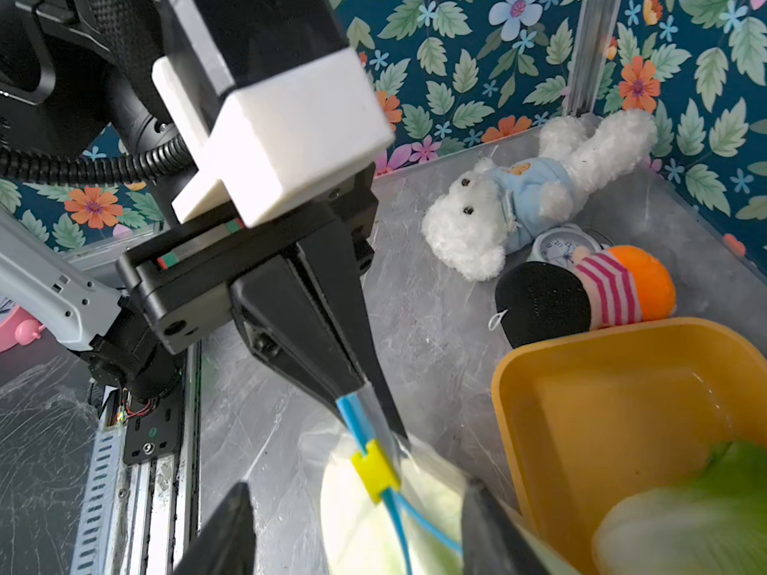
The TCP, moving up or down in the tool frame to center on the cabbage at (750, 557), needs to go 22.0 cm down.
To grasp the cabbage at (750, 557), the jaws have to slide right.
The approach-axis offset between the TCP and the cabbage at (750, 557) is 12.0 cm.
